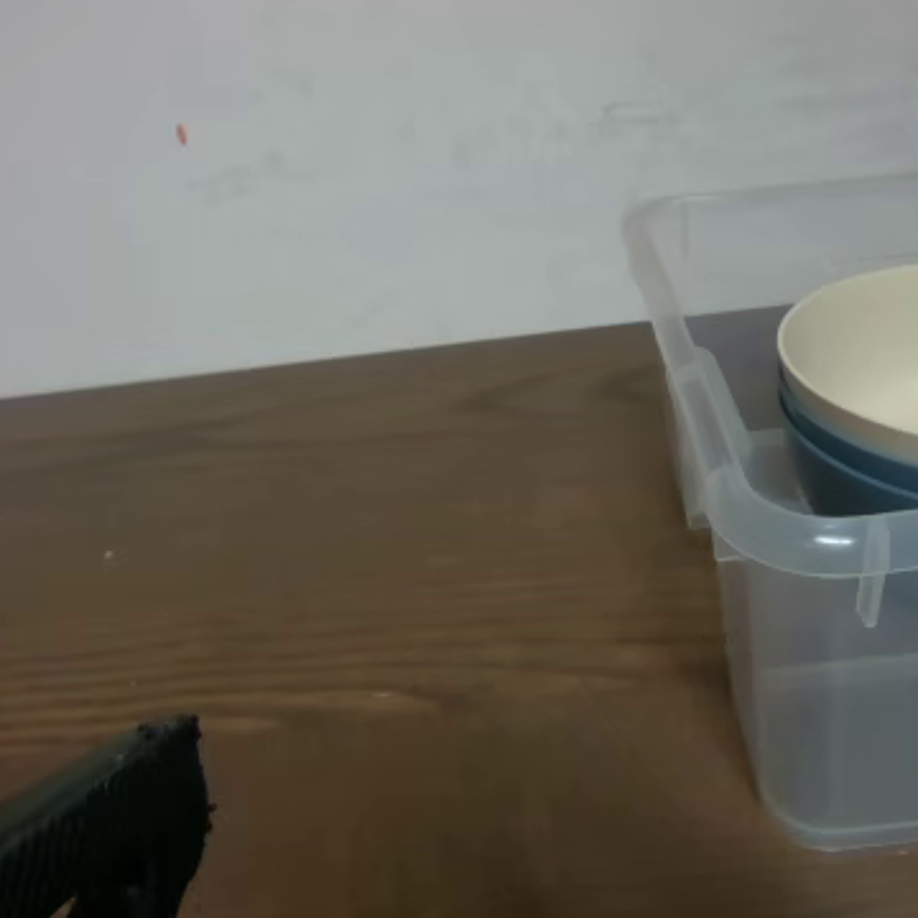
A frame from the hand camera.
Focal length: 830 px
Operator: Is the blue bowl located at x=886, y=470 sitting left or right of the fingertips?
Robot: Right
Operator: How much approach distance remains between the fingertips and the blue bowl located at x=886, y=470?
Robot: 18.8 centimeters
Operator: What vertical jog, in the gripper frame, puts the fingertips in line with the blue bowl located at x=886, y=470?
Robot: Down: 5.8 centimeters
